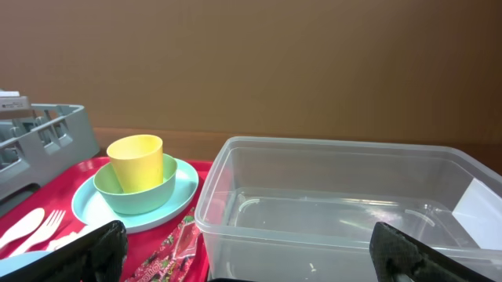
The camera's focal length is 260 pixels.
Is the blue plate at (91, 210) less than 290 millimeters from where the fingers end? No
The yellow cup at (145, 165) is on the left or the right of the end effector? left
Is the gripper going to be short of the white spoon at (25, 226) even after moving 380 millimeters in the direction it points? No
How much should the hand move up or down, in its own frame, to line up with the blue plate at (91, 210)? Down by 173 millimeters
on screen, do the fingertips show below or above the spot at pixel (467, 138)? Below
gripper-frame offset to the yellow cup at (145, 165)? Left by 141 millimeters, down by 103 millimeters, forward by 225 millimeters
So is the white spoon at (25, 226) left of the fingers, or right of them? left
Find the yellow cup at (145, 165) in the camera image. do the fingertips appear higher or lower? Lower
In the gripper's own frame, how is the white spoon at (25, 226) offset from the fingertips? Left by 295 millimeters, down by 171 millimeters, forward by 181 millimeters
